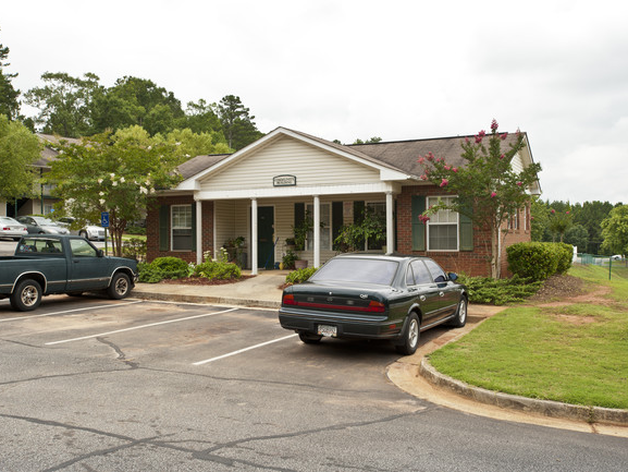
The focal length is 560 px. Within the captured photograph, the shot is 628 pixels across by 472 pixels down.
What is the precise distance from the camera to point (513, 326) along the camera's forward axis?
1022 cm

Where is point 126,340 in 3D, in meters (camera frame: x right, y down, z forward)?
(-3.12, 1.74, 9.30)

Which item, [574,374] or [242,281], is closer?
[574,374]

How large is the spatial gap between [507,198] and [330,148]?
18.5ft

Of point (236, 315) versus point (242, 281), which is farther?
point (242, 281)

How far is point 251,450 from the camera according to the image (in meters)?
4.44

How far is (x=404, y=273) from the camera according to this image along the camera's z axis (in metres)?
8.79

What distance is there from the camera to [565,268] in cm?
2018

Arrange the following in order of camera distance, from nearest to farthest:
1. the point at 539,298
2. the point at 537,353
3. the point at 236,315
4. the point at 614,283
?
the point at 537,353 → the point at 236,315 → the point at 539,298 → the point at 614,283

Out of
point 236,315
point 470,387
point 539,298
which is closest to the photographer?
point 470,387

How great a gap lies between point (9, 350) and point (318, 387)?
4893 mm

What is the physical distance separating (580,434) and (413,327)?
370 centimetres

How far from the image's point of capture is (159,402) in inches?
226

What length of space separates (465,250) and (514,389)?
10801 millimetres

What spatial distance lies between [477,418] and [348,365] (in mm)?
2547

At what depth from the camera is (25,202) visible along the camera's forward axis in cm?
4896

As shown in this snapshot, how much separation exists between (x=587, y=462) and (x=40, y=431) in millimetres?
4498

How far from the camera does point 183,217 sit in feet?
69.2

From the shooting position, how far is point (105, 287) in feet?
47.3

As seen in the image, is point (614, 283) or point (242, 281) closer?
point (242, 281)

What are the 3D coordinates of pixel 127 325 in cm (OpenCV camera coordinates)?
(-362, 173, 1085)

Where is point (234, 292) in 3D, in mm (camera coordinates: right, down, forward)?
(-2195, 1562, 15431)

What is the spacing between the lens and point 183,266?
18.8 meters
